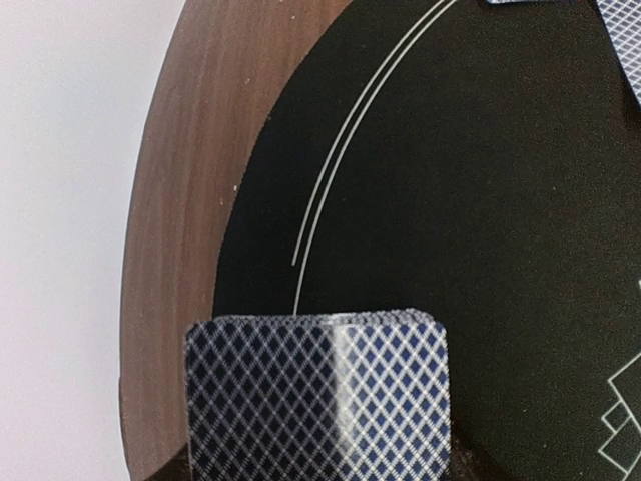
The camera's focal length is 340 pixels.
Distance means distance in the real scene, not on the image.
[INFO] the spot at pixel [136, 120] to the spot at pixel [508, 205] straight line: 30.2 centimetres
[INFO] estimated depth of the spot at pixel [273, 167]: 14.8 centimetres
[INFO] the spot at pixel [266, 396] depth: 6.5 centimetres
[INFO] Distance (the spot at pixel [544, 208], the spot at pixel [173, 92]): 27.1 centimetres
